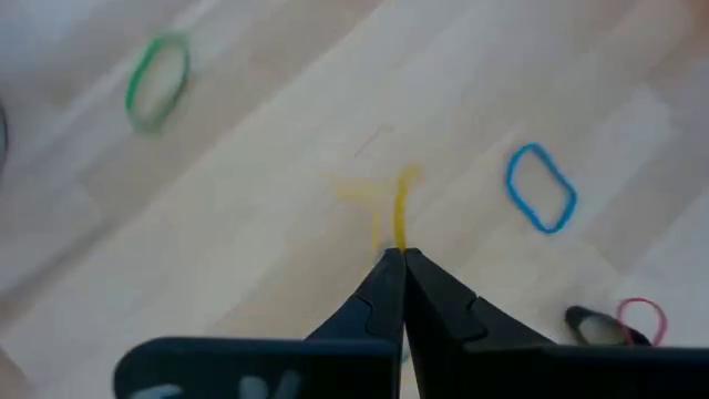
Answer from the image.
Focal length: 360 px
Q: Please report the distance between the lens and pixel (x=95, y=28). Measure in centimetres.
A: approximately 26.3 cm
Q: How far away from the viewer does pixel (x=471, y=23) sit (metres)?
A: approximately 0.283 m
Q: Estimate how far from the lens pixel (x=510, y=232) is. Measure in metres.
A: approximately 0.269 m
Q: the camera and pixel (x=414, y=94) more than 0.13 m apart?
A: yes
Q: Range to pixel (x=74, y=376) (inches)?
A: approximately 9.5 in
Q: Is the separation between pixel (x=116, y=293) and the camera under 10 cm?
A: no
